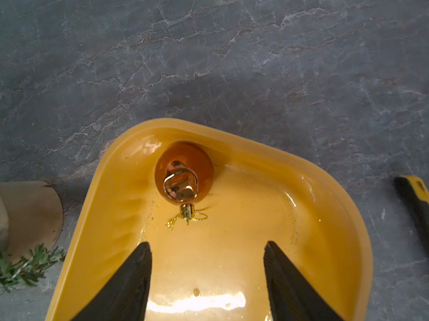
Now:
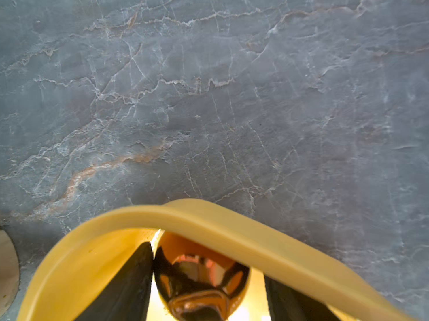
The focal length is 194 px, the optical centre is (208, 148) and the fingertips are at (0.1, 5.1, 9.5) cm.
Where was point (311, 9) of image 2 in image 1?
[254, 26]
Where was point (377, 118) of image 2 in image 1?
[297, 87]
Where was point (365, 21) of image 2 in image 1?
[286, 32]
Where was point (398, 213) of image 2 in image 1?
[315, 144]
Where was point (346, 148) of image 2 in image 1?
[281, 107]
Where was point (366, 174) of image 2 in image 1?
[294, 122]
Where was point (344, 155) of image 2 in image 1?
[280, 111]
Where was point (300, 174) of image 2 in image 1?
[254, 126]
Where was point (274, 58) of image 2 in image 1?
[234, 57]
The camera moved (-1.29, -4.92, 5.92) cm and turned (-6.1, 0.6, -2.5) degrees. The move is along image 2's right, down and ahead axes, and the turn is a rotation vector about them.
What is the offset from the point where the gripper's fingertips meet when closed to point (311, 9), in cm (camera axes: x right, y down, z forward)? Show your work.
Same point in image 1: (254, 26)
Lens distortion: small
With the camera's turn undone = (254, 26) rotated by (6.1, -0.6, 2.5) degrees = (261, -2)
Disparity in x = 261 - 311 = -50 px
Pixels from centre = 261 - 208 = 53 px
Depth = (focal length * move right - pixels from centre * move ahead) / disparity = (194 * (-1.29) - 53 * 5.92) / (-50) = (-250.26 - 313.76) / (-50) = -564.02 / (-50) = 11.3 cm
Right of the camera: about 6.0 cm
Down from the camera: about -7.6 cm
From the fingertips = (right, down, depth) - fingertips = (6.0, -7.6, 11.3) - (0.1, 5.1, 9.5) = (5.9, -12.7, 1.8) cm
Between the fingers? no
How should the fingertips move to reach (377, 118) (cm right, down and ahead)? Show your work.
Same point in image 1: (297, 87)
Lens distortion: small
With the camera's turn undone = (297, 87) rotated by (6.1, -0.6, 2.5) degrees = (301, 68)
Disparity in x = 301 - 377 = -76 px
Pixels from centre = 301 - 208 = 93 px
Depth = (focal length * move right - pixels from centre * move ahead) / disparity = (194 * (-1.29) - 93 * 5.92) / (-76) = (-250.26 - 550.56) / (-76) = -800.82 / (-76) = 10.5 cm
Right of the camera = (x - centre x) * depth / focal length = (377 - 208) * 10.5 / 194 = 9.1 cm
Down from the camera = (y - centre y) * depth / focal length = (118 - 148) * 10.5 / 194 = -1.6 cm
From the fingertips = (right, down, depth) - fingertips = (9.1, -1.6, 10.5) - (0.1, 5.1, 9.5) = (9.0, -6.7, 1.0) cm
Between the fingers? no
